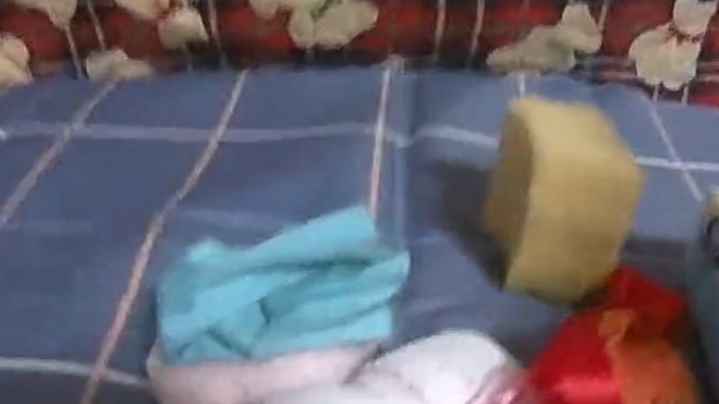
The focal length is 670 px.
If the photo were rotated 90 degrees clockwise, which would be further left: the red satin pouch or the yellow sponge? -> the red satin pouch
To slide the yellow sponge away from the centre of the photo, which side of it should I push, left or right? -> left
